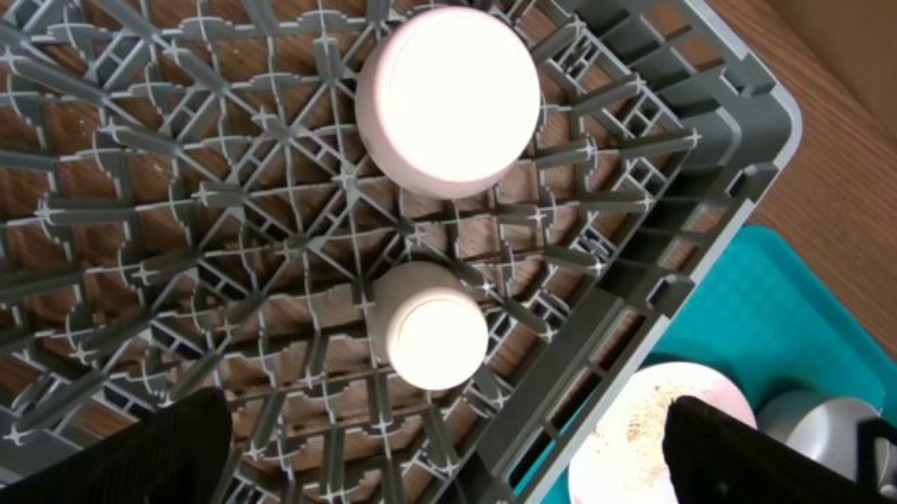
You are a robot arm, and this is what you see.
Find the distance between the cup @ x=430, y=329 and the camera.
Answer: Seen from the camera, the cup @ x=430, y=329 lies at a depth of 0.242 m.
how wide would u say the bowl @ x=449, y=95 is
Answer: Side to side, the width of the bowl @ x=449, y=95 is about 0.110 m.
